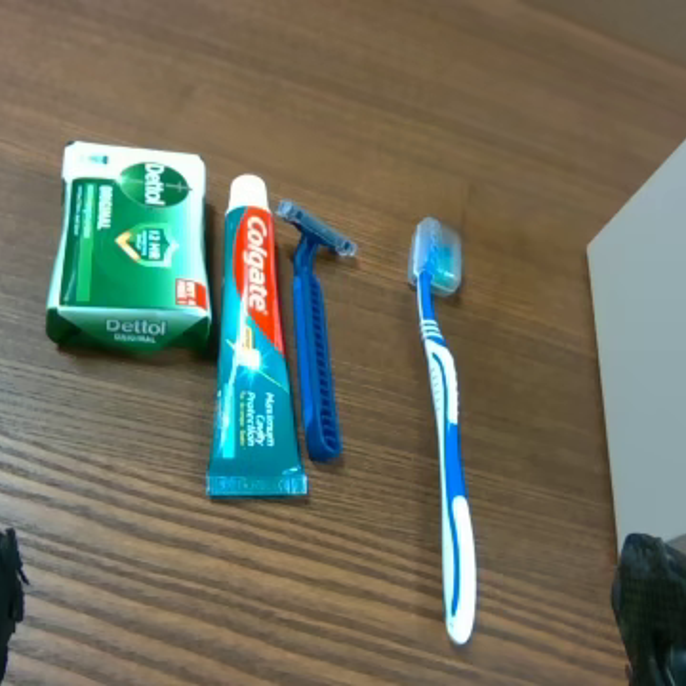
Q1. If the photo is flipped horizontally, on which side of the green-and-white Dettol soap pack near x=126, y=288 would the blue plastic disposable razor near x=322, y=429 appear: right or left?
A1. Left.

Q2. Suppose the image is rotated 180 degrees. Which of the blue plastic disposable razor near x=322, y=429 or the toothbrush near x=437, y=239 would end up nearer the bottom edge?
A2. The toothbrush.

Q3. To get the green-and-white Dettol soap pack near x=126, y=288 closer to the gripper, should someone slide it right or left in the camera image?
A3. Right.

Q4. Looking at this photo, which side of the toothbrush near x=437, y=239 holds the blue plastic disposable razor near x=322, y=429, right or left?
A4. Left.

